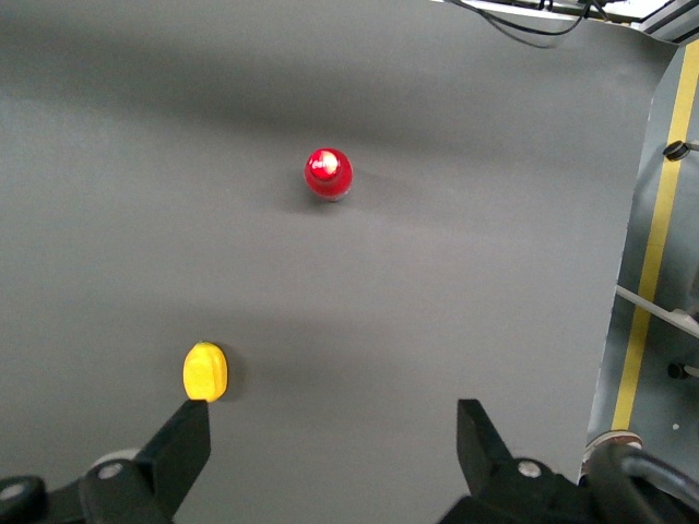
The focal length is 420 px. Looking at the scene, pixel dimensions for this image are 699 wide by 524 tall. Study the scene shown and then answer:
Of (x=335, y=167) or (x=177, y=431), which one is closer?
(x=177, y=431)

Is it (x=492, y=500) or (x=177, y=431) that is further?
(x=177, y=431)

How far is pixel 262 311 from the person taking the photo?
0.566 meters

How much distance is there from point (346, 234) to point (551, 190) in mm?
279

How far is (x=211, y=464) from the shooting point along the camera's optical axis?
1.924 ft

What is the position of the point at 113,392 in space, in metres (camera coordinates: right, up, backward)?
(-0.331, -0.178, -0.572)

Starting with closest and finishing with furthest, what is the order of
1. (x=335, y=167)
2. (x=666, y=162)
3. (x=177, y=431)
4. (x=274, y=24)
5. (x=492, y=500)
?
(x=492, y=500) < (x=177, y=431) < (x=335, y=167) < (x=274, y=24) < (x=666, y=162)

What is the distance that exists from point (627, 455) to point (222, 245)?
1.709 ft

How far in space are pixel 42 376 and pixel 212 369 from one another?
247 mm

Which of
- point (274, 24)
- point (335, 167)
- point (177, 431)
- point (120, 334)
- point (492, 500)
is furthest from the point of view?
point (120, 334)

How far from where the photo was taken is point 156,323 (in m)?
0.564

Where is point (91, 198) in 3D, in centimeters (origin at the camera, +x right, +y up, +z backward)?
(-34.3, 8.4, -54.4)

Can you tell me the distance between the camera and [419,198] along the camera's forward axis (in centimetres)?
55.7

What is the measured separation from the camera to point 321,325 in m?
0.571

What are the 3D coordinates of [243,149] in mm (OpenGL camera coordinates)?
(-144, 147, -543)

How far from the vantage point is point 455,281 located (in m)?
0.570

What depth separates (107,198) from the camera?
54.5 centimetres

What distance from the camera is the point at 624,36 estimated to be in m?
0.541

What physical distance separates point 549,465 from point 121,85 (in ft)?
2.561

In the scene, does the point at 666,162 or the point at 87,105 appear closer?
the point at 87,105

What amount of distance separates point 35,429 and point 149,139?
42.8 centimetres

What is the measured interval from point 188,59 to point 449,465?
65.2 centimetres

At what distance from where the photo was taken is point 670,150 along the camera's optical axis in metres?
1.402
